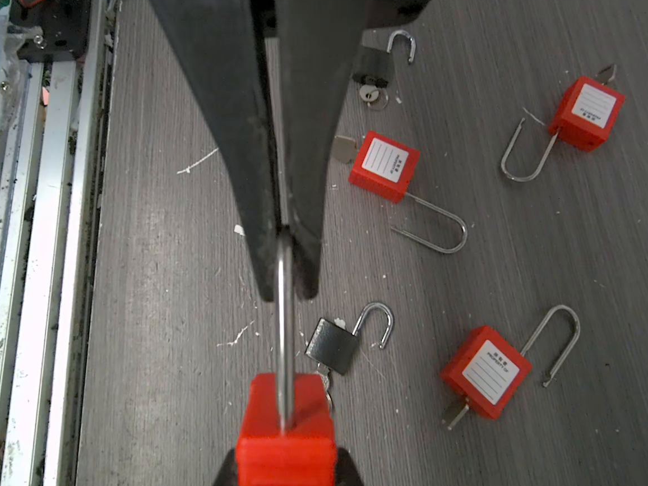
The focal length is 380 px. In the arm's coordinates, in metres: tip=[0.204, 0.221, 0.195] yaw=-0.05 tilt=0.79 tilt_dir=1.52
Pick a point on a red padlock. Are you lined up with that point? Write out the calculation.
Red padlock: pixel (285, 430)
Going straight down, the gripper lands at: (283, 464)
Error right in the picture ≈ 0.000 m
Error up in the picture ≈ 0.010 m
Picture right, in the arm's axes = (cos(yaw), sin(yaw)) = (cos(-0.05), sin(-0.05)) = (0.999, -0.050)
Picture up, in the arm's axes = (-sin(yaw), cos(yaw)) = (0.050, 0.999)
Move = error right * picture right + error up * picture up = 0.000 * (0.999, -0.050) + 0.010 * (0.050, 0.999) = (0.001, 0.010) m
New position = tip + move = (0.204, 0.221) + (0.001, 0.010) = (0.205, 0.231) m
Distance to move = sqrt(0.001^2 + 0.010^2) = 0.010 m
Lined up (within 0.02 m)? 0.010 < 0.02, so yes
